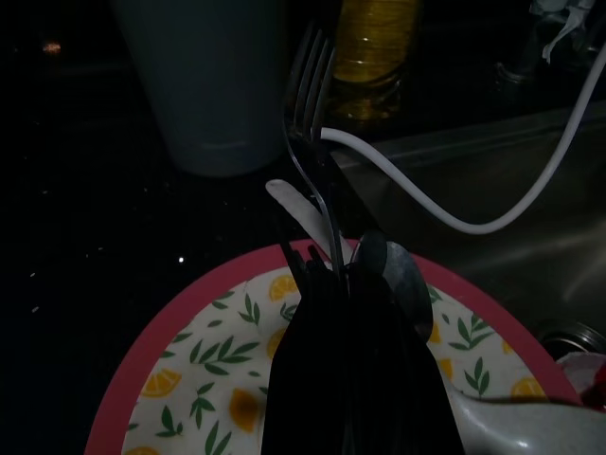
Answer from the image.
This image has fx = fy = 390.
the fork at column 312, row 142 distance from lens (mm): 126
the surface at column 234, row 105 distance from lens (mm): 265
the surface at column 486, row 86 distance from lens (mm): 436
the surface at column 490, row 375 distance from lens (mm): 196
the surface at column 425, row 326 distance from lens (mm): 209
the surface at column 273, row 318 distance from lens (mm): 216
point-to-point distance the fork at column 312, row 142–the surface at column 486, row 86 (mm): 392
